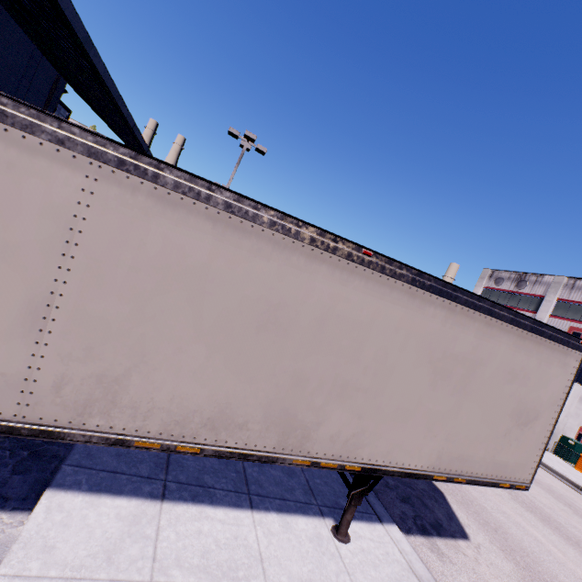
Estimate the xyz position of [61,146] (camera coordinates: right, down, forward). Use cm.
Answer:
(-193, -122, 248)

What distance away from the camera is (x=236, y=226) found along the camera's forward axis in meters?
3.02

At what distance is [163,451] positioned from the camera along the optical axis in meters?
3.17

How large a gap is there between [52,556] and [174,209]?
3.37m

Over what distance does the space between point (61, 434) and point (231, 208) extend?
8.98ft

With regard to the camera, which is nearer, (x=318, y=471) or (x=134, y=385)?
(x=134, y=385)

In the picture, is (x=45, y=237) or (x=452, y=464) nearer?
(x=45, y=237)

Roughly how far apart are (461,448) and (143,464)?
4736 millimetres

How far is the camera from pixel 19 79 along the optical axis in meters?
12.2

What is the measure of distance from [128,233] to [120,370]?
1345mm

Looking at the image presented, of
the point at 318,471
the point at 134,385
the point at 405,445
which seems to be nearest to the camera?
the point at 134,385

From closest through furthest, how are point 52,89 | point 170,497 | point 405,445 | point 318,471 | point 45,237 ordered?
point 45,237 < point 170,497 < point 405,445 < point 318,471 < point 52,89

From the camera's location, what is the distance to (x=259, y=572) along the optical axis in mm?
3357

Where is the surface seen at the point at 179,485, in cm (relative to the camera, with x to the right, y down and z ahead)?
(-153, 266, 403)

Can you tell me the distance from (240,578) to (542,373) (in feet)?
17.4

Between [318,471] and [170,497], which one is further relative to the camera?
[318,471]

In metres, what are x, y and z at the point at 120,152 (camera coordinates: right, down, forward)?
(-1.54, -1.25, 2.65)

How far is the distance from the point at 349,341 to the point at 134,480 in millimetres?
3302

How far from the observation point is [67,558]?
8.88ft

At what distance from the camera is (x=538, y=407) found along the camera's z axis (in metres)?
4.98

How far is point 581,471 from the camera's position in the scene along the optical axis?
17.4m

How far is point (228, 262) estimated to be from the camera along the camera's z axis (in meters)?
3.05

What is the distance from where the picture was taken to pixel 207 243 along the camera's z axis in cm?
296
